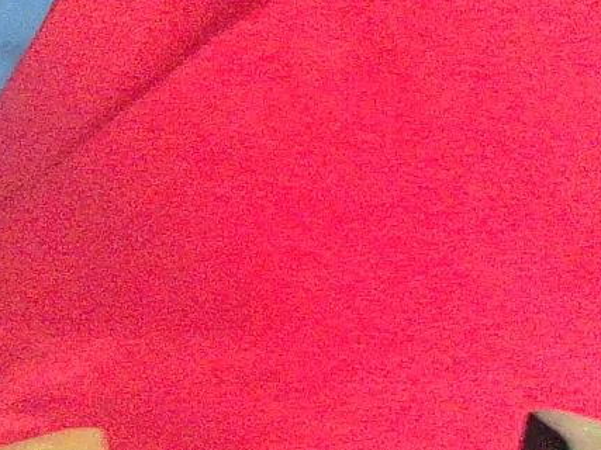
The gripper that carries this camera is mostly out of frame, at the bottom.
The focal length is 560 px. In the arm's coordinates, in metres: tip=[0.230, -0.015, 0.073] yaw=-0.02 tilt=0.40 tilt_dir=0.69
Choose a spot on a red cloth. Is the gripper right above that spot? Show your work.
Red cloth: at (335, 186)
Spot straight below the gripper: (244, 322)
Gap right in the picture: about 0.027 m
Gap up in the picture: about 0.037 m
Picture right, in the arm's axes = (cos(yaw), sin(yaw)) = (cos(-0.02), sin(-0.02)) = (1.000, -0.020)
Picture up, in the arm's axes = (-sin(yaw), cos(yaw)) = (0.020, 1.000)
Move = gap right * picture right + gap up * picture up = 0.027 * (1.000, -0.020) + 0.037 * (0.020, 1.000) = (0.028, 0.036) m
New position = tip + move = (0.230, -0.015) + (0.028, 0.036) = (0.258, 0.021) m
Distance to move = sqrt(0.028^2 + 0.036^2) = 0.046 m
Lined up (within 0.02 m)? 0.046 >= 0.02, so no
